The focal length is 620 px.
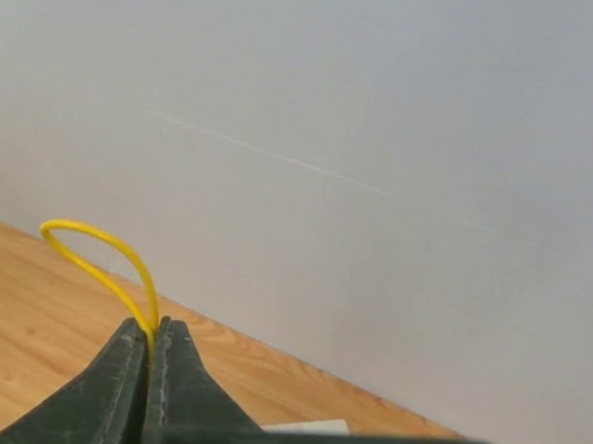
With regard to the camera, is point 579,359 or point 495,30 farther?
point 579,359

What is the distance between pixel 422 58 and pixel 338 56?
0.144 ft

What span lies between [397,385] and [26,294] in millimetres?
369

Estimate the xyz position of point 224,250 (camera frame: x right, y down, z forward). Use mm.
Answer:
(-61, 23, 515)

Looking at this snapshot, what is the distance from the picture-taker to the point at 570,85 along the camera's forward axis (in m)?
0.314

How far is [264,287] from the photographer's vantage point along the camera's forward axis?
52.8 cm

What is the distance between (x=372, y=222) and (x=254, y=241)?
0.344ft

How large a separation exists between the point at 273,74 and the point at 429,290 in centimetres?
18.3

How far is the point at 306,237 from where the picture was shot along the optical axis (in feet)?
1.512

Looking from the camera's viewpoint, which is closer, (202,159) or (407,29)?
(407,29)

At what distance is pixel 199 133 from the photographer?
0.433 meters

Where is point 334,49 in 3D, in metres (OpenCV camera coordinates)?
(0.018, -0.092, 0.348)

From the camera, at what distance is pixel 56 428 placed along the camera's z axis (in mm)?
75

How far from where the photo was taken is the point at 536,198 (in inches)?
14.28

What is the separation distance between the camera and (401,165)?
1.259 feet

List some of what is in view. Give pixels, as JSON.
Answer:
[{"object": "yellow cable", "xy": [101, 260]}]

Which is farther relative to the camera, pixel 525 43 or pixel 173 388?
pixel 525 43

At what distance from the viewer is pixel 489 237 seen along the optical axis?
1.292 ft
